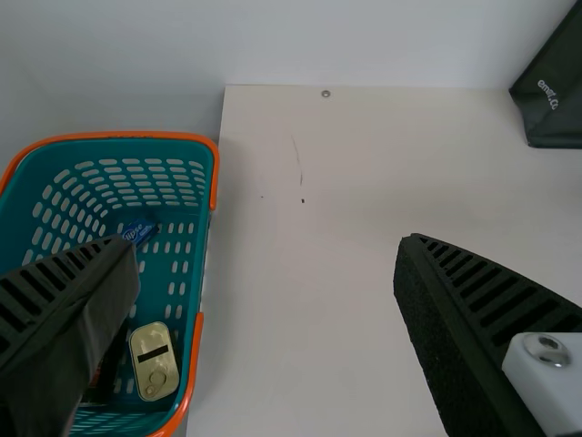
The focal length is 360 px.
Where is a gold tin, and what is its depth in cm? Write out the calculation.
Position in the image: (155, 361)
Opposite edges: (145, 325), (161, 398)
Apparent span = sqrt((161 - 145)^2 + (398 - 325)^2) = 75 px
True span: about 10.1 cm
Distance from the camera = focal length * true span / apparent span = 360 * 10.1 / 75 = 48.5 cm
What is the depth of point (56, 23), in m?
0.49
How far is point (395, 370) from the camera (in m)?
0.40
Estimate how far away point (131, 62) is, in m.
0.55
